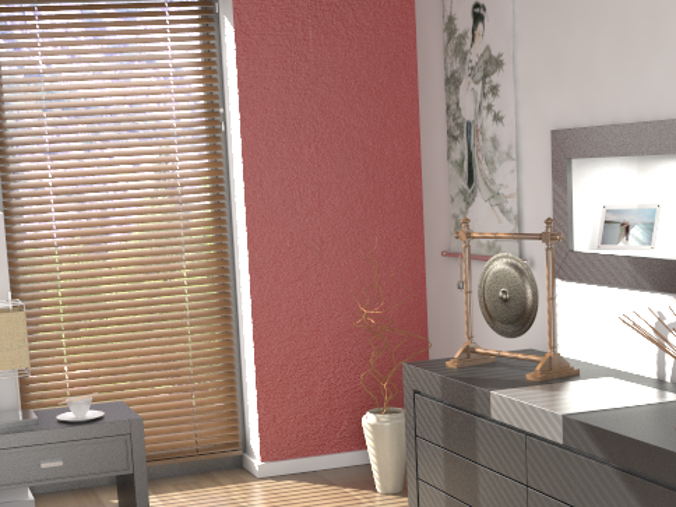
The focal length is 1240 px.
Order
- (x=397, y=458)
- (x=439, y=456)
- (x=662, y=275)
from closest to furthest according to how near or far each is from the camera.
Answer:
(x=662, y=275) < (x=439, y=456) < (x=397, y=458)

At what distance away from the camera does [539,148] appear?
4493 millimetres

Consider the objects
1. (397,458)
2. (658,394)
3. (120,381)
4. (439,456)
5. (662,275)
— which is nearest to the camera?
(658,394)

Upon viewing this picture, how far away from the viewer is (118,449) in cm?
446

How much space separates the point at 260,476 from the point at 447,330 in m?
1.01

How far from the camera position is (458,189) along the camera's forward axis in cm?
506

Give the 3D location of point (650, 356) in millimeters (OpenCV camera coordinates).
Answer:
(965, 325, 3949)

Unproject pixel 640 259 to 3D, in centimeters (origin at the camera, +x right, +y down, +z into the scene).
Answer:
(92, 2, 393)

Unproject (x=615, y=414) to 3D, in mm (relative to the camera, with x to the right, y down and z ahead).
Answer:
(729, 427, 3338)

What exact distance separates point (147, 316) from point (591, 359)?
1919 mm

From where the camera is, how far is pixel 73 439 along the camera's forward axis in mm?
4394

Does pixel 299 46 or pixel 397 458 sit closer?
pixel 397 458

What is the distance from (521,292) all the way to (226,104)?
182 cm

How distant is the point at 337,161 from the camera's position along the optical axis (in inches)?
208

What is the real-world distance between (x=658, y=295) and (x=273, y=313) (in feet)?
5.98

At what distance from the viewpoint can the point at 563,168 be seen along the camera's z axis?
4316 millimetres

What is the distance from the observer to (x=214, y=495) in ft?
16.3

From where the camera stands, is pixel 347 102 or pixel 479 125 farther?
pixel 347 102

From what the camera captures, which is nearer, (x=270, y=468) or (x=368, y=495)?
(x=368, y=495)

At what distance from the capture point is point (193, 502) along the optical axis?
4.87 metres

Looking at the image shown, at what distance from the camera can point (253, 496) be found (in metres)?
4.92

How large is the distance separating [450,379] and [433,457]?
1.06 feet

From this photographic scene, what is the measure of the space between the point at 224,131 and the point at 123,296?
0.82 meters
